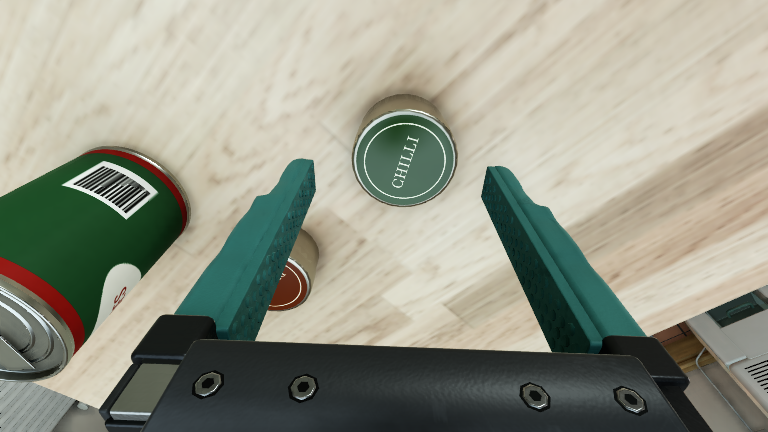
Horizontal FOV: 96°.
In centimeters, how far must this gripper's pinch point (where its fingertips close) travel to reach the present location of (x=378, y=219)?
7.7

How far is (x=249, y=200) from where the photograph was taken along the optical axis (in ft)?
0.77

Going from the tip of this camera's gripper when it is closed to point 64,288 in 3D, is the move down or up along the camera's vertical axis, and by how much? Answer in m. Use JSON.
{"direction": "down", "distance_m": 0.049}

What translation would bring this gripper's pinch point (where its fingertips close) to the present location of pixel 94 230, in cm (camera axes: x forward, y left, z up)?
(0.1, 14.8, -2.5)

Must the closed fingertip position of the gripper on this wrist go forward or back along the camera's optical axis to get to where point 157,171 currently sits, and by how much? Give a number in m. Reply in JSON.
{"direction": "forward", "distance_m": 0.050}

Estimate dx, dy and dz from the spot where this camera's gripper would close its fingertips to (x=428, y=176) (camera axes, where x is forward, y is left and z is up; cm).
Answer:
(1.7, -1.6, 0.3)

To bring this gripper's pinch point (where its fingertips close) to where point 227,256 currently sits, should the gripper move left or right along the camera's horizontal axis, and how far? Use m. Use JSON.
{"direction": "left", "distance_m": 0.052}

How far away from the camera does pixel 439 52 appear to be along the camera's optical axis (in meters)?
0.18

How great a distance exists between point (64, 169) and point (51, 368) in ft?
0.33

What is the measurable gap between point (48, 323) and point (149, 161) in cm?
11.0

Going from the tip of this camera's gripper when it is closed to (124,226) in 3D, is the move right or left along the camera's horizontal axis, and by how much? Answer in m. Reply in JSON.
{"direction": "left", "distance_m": 0.144}

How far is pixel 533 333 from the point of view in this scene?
30.1 centimetres

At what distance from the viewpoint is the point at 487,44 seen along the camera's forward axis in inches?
7.11

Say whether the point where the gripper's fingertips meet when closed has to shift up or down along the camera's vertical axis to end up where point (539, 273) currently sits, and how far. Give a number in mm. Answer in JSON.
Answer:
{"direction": "down", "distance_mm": 35}

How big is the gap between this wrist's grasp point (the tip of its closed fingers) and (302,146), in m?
0.08

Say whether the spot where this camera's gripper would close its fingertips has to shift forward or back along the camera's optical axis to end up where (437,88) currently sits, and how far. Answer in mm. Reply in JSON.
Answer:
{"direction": "forward", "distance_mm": 26}

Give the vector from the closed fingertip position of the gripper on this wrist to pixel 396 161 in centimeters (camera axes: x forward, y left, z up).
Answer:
(1.3, 0.1, 1.0)

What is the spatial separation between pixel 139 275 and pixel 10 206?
0.206 feet

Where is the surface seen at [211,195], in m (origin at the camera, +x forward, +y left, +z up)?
(0.234, 0.116, 0.014)

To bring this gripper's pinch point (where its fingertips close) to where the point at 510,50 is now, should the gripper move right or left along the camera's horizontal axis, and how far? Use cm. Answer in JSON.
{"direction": "right", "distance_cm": 5.9}
